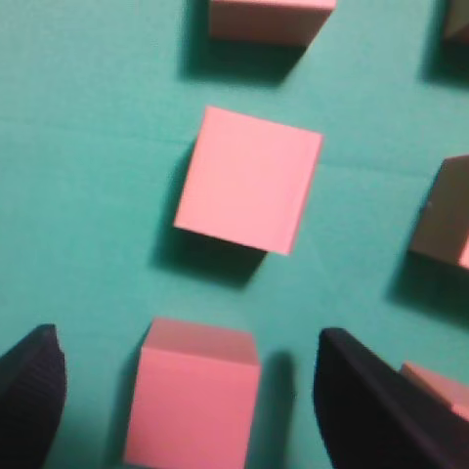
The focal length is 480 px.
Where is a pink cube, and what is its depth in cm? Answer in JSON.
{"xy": [199, 371], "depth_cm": 12.2}
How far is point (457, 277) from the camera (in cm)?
14.7
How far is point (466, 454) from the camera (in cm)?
6.8
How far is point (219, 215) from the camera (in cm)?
12.1
